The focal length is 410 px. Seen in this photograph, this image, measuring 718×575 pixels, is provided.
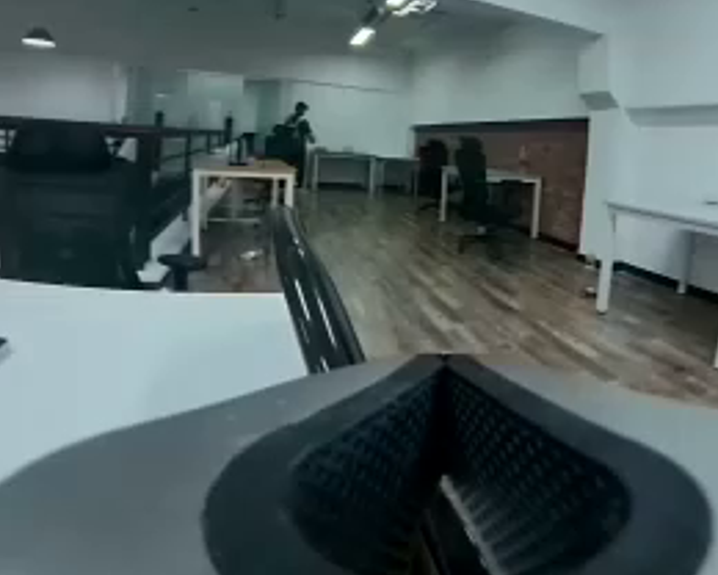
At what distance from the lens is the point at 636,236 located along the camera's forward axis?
3.246 m

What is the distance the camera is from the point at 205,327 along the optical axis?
2.107 ft

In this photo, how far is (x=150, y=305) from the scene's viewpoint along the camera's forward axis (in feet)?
2.226

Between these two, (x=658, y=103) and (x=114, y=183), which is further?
(x=658, y=103)

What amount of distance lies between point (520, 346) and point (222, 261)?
2382 mm

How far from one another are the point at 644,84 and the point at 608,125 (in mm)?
526

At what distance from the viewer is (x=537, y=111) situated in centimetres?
427.9

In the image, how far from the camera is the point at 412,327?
2.498 m

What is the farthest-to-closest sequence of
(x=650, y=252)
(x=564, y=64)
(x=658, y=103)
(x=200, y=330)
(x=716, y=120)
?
(x=564, y=64) → (x=650, y=252) → (x=658, y=103) → (x=716, y=120) → (x=200, y=330)

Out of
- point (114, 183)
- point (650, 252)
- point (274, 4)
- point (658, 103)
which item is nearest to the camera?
point (114, 183)

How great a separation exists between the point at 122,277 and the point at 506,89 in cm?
499.9

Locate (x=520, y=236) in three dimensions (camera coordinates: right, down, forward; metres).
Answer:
(1.926, -0.551, 4.797)

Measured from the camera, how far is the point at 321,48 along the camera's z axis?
5.238 meters

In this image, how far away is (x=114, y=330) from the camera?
23.45 inches

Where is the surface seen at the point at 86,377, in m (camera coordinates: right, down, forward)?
(-0.316, 0.119, 0.483)

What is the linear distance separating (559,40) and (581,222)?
2087mm

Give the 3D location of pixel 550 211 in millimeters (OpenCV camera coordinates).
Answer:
(2157, -779, 4375)

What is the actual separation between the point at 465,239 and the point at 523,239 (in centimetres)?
92.6

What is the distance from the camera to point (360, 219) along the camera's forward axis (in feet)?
17.830

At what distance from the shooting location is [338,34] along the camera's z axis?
17.085 ft

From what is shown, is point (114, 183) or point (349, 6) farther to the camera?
point (349, 6)

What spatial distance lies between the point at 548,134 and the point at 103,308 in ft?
15.474

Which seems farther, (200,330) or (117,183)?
(117,183)
